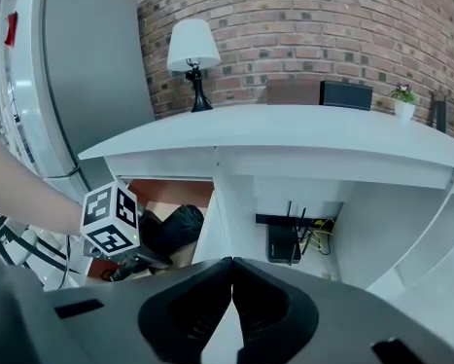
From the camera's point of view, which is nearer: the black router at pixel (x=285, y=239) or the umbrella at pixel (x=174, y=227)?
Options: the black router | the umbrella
the umbrella
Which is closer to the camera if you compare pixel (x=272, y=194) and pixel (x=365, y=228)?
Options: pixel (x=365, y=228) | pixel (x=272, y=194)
pixel (x=365, y=228)
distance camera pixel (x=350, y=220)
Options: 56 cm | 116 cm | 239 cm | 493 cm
56 cm
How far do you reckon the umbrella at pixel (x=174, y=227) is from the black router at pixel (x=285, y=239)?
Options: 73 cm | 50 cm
73 cm
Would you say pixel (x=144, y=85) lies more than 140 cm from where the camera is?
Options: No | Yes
No
